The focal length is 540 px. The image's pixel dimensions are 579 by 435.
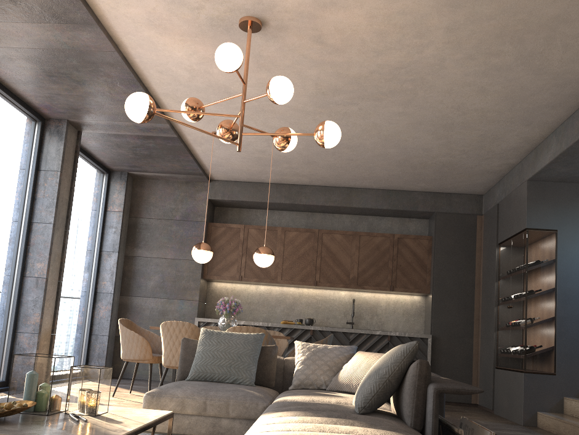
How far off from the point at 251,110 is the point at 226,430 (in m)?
3.41

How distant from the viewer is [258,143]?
6.70 metres

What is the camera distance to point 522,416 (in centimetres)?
574

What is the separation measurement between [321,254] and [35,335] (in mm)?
4071

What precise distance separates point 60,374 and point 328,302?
20.0ft

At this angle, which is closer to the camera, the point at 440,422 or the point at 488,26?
the point at 440,422

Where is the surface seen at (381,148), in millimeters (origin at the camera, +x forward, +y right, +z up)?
(6529, 1085, 813)

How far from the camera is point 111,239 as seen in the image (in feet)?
25.9

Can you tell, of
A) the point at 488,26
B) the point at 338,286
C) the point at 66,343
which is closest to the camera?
the point at 488,26

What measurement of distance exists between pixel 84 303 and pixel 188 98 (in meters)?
4.27

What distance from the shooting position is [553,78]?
4.66 m

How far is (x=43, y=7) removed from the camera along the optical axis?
414cm

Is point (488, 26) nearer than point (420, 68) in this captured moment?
Yes

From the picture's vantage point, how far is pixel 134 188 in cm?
841

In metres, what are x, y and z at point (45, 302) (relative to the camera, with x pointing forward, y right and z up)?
(5.93, -2.68, -0.94)

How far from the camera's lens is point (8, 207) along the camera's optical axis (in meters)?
5.67

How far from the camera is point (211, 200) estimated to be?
331 inches

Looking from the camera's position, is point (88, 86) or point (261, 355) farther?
point (88, 86)

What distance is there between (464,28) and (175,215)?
534 cm

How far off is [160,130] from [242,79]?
2.65 metres

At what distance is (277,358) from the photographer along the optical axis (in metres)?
4.35

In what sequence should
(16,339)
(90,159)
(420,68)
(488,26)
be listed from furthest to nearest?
(90,159) → (16,339) → (420,68) → (488,26)

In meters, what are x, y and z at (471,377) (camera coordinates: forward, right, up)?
(7.46, 2.56, -2.24)
